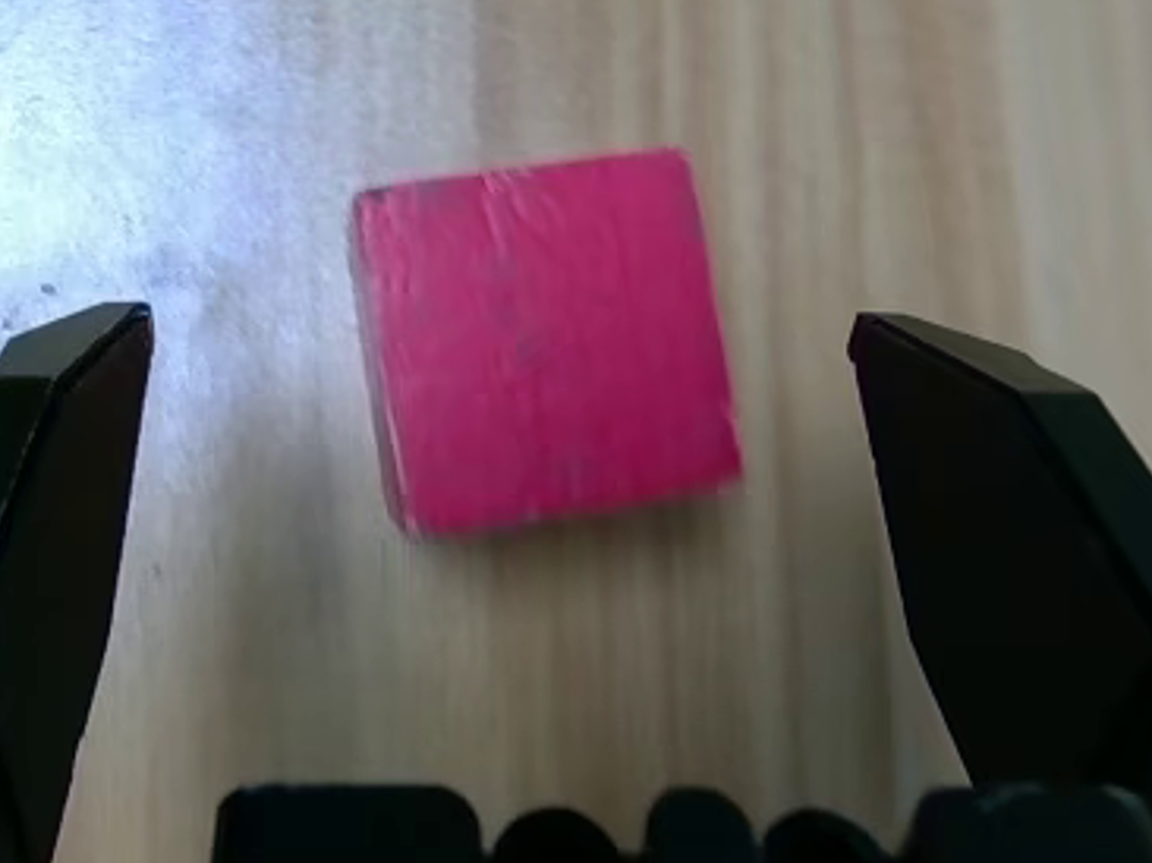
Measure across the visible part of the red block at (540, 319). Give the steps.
True span ≈ 4.0 cm
Opposite edges: (516, 170), (572, 518)
Span in the image = √((572 - 516)² + (518 - 170)²) = 352 px
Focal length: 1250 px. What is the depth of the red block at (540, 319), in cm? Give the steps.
Distance = focal length × true span / span in the image = 1250 × 4.0 / 352 = 14.2 cm
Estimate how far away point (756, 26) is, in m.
0.19
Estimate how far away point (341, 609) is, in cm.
16.7
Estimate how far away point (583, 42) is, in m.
0.19
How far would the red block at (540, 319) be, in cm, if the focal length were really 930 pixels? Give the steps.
Distance = focal length × true span / span in the image = 930 × 4.0 / 352 = 10.6 cm
